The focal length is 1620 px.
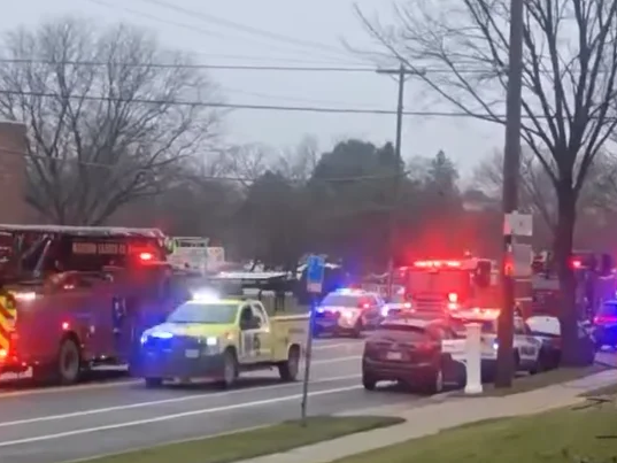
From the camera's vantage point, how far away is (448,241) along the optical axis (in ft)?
216

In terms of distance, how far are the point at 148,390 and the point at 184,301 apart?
3.97m

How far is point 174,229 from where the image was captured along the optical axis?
76749mm

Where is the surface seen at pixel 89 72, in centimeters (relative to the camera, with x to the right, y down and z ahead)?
(-932, -673, 6839)

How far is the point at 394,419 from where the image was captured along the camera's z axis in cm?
2448

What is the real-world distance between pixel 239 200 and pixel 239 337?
146ft

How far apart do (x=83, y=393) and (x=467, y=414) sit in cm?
823

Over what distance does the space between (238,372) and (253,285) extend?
19.3m

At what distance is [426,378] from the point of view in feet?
104

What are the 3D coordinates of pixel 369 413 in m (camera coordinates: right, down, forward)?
(1.00, 2.98, 26.69)

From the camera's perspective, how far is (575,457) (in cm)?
1375

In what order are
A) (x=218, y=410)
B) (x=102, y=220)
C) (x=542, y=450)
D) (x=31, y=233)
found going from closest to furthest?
(x=542, y=450), (x=218, y=410), (x=31, y=233), (x=102, y=220)

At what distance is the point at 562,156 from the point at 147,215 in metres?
41.8

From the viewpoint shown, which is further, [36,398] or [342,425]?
[36,398]

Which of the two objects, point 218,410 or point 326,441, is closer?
point 326,441

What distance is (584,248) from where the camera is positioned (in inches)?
2684

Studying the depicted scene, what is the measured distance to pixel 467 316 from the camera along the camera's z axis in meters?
37.2

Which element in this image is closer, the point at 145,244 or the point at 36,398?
the point at 36,398

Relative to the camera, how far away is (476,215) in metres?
67.8

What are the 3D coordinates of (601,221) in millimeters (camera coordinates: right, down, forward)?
(12684, -453, 70766)

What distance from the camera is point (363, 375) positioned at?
32.7m

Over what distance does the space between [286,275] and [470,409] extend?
25712 millimetres

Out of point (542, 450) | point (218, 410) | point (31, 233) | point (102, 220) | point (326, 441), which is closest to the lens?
point (542, 450)
